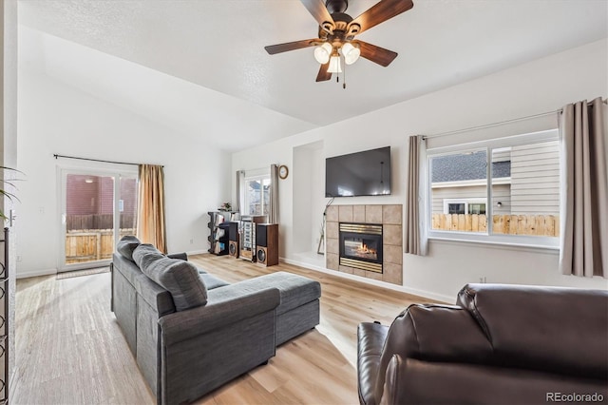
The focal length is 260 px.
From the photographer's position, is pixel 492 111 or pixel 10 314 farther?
pixel 492 111

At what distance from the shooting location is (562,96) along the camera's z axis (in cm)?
248

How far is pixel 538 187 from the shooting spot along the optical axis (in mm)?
2738

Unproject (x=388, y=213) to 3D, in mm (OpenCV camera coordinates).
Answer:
(1227, 159, 3762)

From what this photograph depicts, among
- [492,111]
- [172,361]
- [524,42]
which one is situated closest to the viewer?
[172,361]

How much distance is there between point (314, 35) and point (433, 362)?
2485 millimetres

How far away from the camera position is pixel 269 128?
17.1 feet

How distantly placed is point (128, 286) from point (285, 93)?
8.98 feet

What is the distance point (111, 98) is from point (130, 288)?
4682 millimetres

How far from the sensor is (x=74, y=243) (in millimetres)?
4945

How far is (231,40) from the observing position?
2.30m

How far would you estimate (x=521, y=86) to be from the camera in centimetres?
270

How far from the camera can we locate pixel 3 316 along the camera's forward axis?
1.60 meters

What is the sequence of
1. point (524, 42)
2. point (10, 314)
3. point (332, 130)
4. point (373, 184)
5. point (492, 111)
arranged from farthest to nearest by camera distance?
point (332, 130) > point (373, 184) > point (492, 111) > point (524, 42) > point (10, 314)

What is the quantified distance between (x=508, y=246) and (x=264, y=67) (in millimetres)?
3258

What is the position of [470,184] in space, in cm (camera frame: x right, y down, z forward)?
(206, -22, 318)

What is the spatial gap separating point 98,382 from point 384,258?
3.32 meters

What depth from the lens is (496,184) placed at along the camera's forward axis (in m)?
2.99

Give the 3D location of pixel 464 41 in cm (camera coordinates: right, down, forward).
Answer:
(142, -143, 229)

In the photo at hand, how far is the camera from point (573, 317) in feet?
1.74

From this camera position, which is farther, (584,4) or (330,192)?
(330,192)

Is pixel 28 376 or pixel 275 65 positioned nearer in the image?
pixel 28 376

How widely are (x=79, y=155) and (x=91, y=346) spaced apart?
13.8 feet
